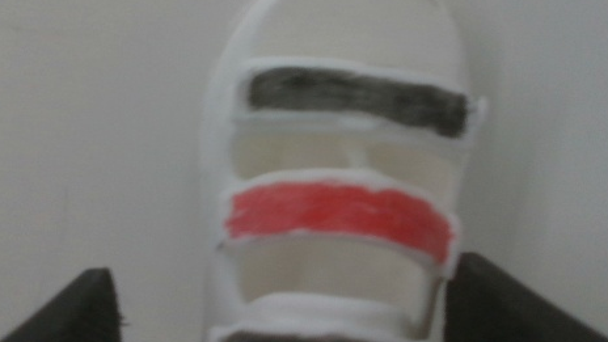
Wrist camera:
<question>which one closer to camera, pixel column 481, row 146 or pixel column 347, row 88?</question>
<answer>Checking pixel column 481, row 146 against pixel column 347, row 88, the one with less depth is pixel column 347, row 88.</answer>
<question>which one closer to camera, pixel column 341, row 95 or pixel column 53, row 264?</question>
<answer>Checking pixel column 341, row 95 against pixel column 53, row 264, the one with less depth is pixel column 341, row 95.</answer>
<question>which one closer to camera, pixel column 379, row 199 or pixel column 494, row 161?</question>
<answer>Checking pixel column 379, row 199 against pixel column 494, row 161, the one with less depth is pixel column 379, row 199.</answer>
